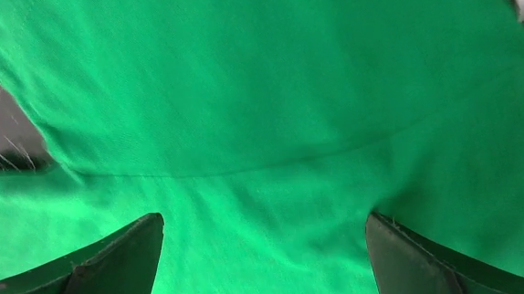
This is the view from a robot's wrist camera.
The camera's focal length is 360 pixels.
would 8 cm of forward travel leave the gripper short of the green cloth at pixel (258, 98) No
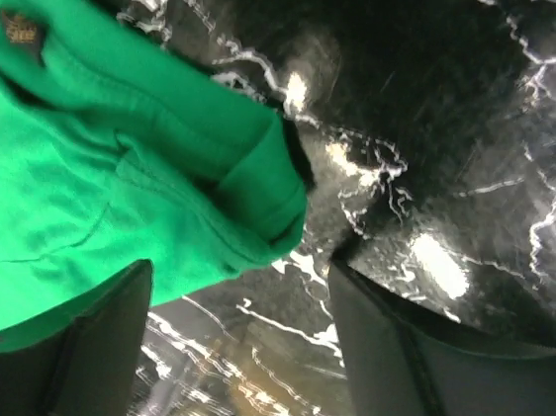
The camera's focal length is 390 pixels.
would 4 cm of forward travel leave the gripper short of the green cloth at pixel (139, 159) No
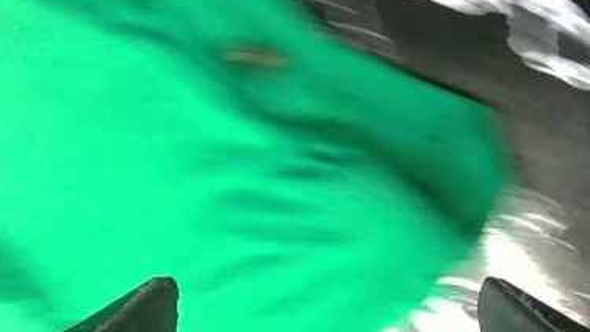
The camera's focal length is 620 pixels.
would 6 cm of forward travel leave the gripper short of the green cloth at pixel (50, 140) Yes
